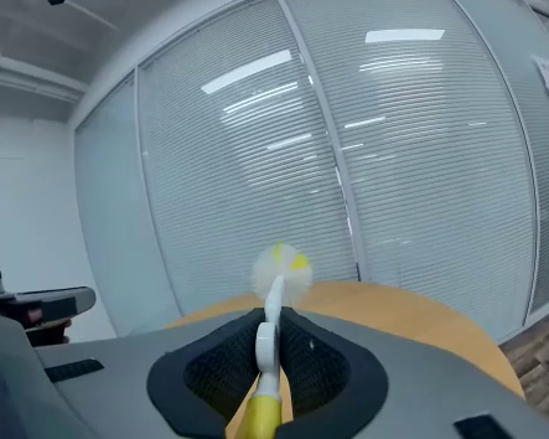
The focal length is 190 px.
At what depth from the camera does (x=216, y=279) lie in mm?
953

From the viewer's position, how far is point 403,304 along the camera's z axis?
0.468 meters

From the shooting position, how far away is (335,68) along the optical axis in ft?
2.314

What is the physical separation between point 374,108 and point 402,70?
26.5 cm

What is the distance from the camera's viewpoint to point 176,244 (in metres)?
0.995

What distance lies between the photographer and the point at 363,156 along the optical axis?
28.67 inches

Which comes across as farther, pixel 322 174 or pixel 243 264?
pixel 243 264

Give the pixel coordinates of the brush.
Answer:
[280,269]

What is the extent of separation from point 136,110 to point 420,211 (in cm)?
171.6

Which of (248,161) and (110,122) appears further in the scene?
(110,122)

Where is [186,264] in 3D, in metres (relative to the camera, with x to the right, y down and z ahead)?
(-0.499, 0.258, 0.992)

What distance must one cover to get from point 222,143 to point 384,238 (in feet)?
2.862

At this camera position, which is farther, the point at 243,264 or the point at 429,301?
the point at 243,264

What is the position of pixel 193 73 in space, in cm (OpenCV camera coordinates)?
(-46.4, -84.6, 87.3)

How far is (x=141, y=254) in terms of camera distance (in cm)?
107.9

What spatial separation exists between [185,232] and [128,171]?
63.3cm

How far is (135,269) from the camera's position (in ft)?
3.654

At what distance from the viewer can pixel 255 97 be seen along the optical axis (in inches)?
31.78
